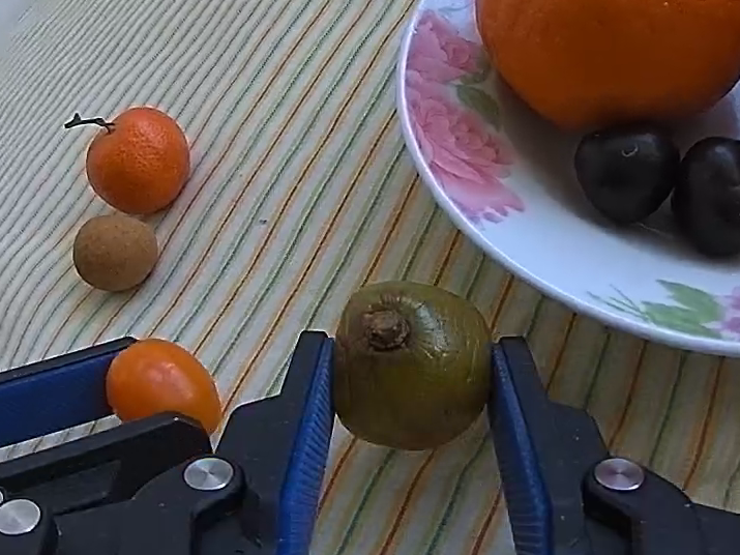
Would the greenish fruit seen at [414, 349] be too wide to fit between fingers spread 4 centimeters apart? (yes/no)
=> No
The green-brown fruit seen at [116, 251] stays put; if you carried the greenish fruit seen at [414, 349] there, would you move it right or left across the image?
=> Left
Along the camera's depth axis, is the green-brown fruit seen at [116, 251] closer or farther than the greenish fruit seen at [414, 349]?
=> Farther
